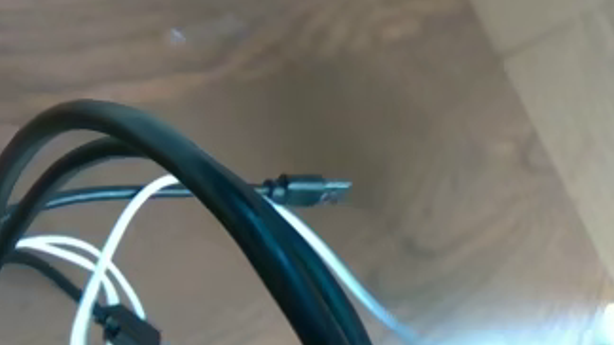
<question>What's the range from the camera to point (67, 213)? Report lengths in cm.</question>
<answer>35.9 centimetres</answer>
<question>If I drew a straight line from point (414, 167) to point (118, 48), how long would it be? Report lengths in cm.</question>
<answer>30.5 centimetres</answer>
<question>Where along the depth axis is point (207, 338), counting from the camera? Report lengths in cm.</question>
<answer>38.7 centimetres</answer>
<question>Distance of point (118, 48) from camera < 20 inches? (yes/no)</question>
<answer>yes</answer>
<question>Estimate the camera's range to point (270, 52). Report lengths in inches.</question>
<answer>20.7 inches</answer>
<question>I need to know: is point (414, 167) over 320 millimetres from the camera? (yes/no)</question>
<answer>yes</answer>
